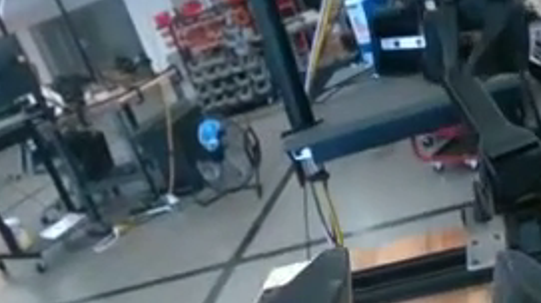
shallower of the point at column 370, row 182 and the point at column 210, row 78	The point at column 370, row 182
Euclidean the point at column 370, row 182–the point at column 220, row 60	181 cm
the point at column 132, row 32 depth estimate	519 cm
